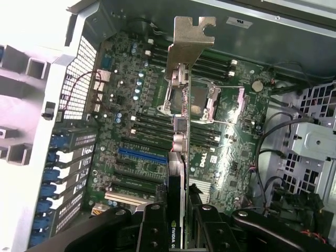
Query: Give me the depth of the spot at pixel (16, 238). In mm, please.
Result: 217 millimetres
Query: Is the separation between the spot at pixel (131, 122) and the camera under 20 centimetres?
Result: No
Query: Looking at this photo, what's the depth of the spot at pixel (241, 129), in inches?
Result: 14.5 inches
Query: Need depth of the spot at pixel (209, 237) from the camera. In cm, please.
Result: 8.0 centimetres
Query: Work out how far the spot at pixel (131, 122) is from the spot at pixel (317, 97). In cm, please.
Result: 31.7 centimetres
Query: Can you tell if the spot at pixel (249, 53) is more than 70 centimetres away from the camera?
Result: No
